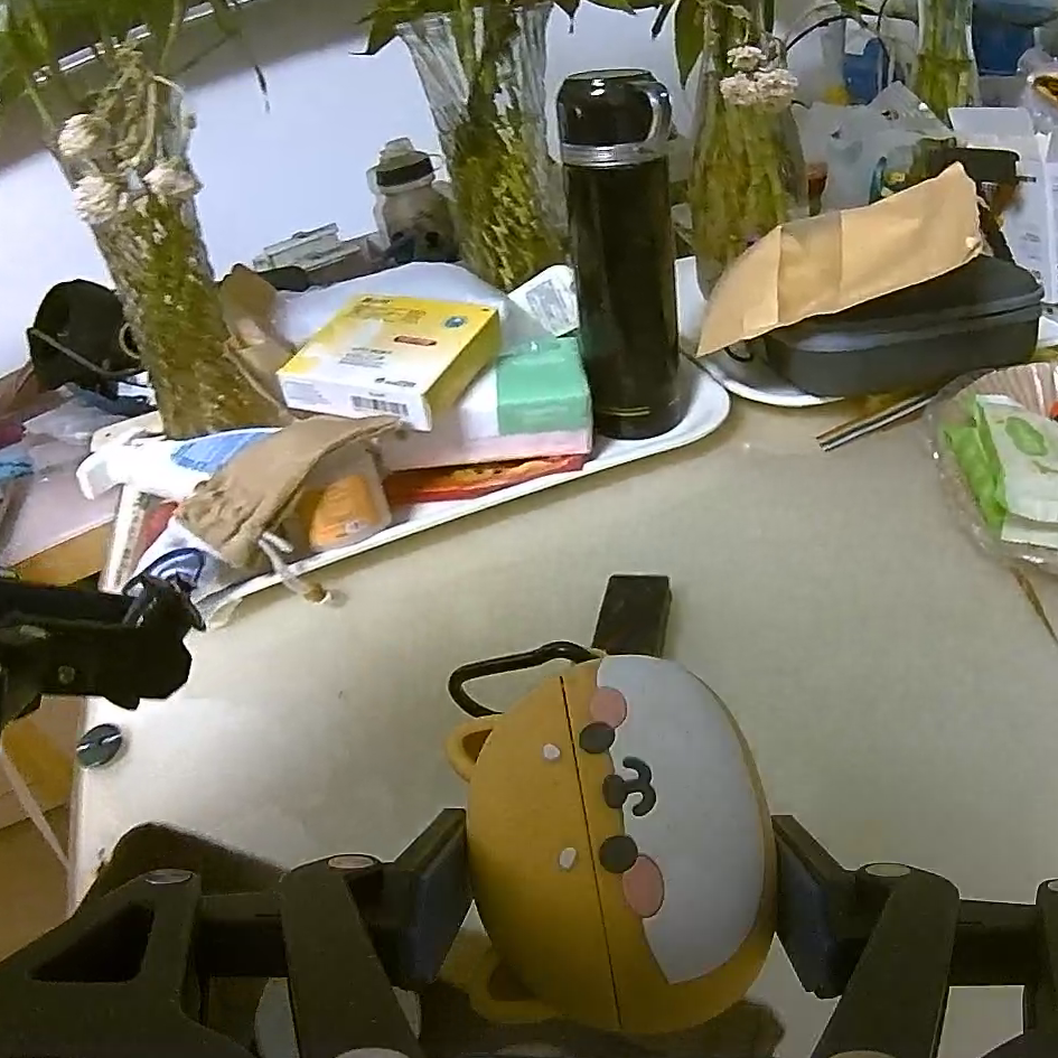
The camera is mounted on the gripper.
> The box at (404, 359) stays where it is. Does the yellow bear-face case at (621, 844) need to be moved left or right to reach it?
left
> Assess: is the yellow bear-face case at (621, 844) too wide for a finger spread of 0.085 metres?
no
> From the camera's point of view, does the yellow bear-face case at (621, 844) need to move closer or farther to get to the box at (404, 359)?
farther
